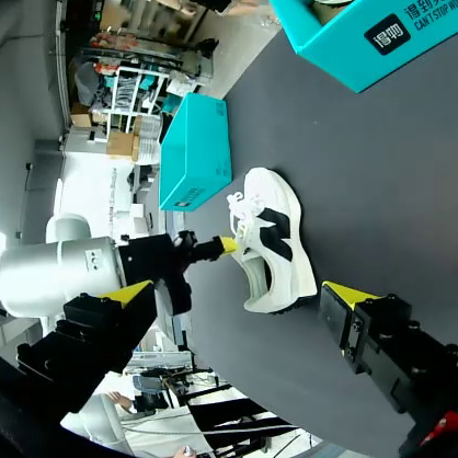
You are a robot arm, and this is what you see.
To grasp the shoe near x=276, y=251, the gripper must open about 11.3 centimeters.
